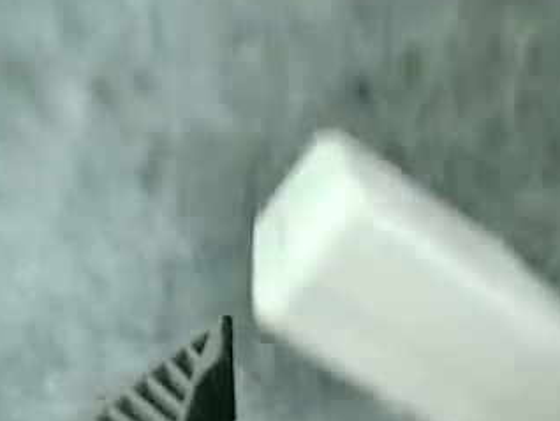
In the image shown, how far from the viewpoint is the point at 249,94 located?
0.345 feet

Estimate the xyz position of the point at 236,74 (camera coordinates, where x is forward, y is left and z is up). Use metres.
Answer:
(0.104, 0.006, 0.018)

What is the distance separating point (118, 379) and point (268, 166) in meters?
0.04

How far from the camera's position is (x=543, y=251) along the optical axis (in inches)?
4.47

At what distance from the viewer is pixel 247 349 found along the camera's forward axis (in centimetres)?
11.6

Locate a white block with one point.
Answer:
[423, 310]

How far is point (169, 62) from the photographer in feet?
0.34

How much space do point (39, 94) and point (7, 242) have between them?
0.02 metres

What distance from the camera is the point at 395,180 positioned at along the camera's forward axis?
0.340 ft

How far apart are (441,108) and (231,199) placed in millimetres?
31

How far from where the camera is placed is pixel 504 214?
0.366 ft

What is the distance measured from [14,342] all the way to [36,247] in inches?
0.57

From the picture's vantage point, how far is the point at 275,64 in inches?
4.10

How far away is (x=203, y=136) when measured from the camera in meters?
0.11

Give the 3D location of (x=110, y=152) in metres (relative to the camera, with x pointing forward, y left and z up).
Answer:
(0.107, 0.023, 0.008)
